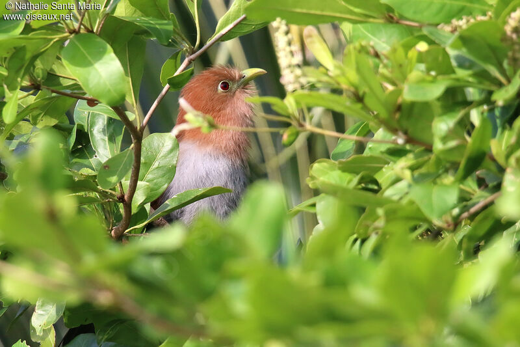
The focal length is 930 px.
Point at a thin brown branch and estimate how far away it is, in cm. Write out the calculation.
Pixel: (133, 175)
Edges: (119, 239), (121, 109)
Apparent size = sqrt((121 - 119)^2 + (239 - 109)^2) = 130 px
Actual size: about 11.2 cm
Depth = focal length * actual size / apparent size = 930 * 11.2 / 130 = 80.1 cm
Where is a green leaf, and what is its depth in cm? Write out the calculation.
Pixel: (181, 202)
Edges: (128, 230), (227, 188)
Apparent size = sqrt((227 - 128)^2 + (230 - 188)^2) = 108 px
Actual size: about 9.6 cm
Depth = focal length * actual size / apparent size = 930 * 9.6 / 108 = 82.7 cm
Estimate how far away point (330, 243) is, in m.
0.51
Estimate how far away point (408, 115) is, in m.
0.61
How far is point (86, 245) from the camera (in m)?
0.51
